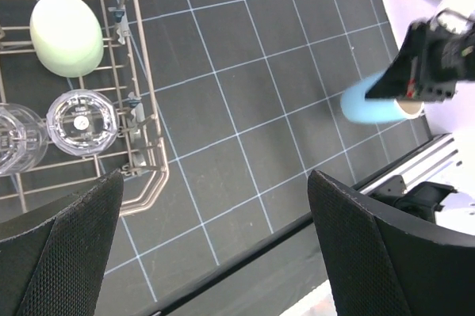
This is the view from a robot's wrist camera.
Q: With respect to the light-blue mug at [361, 109], does a leftward slide of the gripper in the camera image move it toward it or away from it?
A: away from it
Q: Want the light-blue mug at [361, 109] farther from the image centre? Push it from which side, right or left?
A: left
